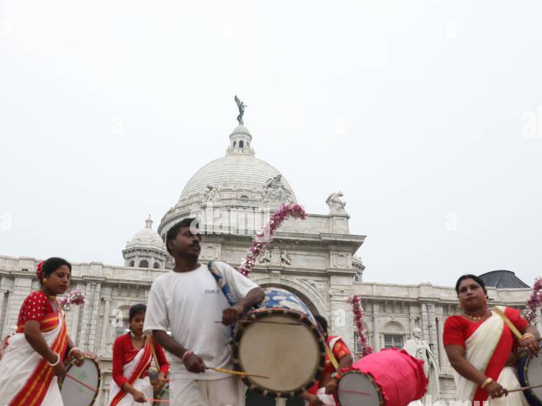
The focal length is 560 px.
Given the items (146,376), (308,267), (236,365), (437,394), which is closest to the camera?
(236,365)

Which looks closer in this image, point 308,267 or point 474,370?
point 474,370

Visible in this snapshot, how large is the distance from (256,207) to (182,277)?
30522 mm

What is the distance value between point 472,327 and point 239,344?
2.40 m

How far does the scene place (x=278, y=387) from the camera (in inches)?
169

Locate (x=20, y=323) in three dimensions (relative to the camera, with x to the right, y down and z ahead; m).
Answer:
(-2.35, 1.13, 4.97)

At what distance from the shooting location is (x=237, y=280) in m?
4.54

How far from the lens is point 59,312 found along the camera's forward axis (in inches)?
203

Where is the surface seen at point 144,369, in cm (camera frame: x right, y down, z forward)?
(-154, 202, 650)

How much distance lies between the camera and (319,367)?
432 cm

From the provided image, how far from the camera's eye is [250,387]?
428 centimetres

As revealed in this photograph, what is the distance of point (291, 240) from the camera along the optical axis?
98.6 ft

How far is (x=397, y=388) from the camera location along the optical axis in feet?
20.0

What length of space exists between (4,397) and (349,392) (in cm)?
351

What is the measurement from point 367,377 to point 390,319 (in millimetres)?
27808

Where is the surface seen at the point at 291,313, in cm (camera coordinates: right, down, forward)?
(16, 87, 430)

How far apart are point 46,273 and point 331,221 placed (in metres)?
26.6

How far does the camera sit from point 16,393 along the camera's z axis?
466 centimetres

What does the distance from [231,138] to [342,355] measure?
43972 millimetres

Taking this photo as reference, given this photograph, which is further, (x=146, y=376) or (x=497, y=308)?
(x=146, y=376)

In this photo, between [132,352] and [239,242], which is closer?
[132,352]

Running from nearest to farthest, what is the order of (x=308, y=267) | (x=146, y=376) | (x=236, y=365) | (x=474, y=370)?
(x=236, y=365), (x=474, y=370), (x=146, y=376), (x=308, y=267)

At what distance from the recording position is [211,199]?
3456 centimetres
